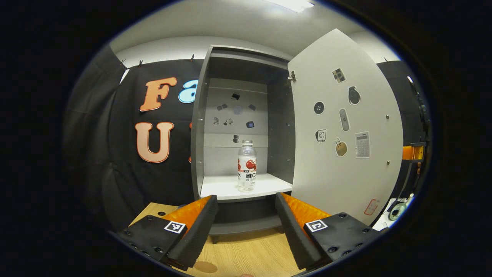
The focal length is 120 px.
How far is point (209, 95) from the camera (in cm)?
61.6
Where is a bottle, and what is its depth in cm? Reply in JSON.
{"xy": [246, 154], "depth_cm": 39.8}
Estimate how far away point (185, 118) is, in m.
0.698
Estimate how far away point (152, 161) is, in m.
0.625
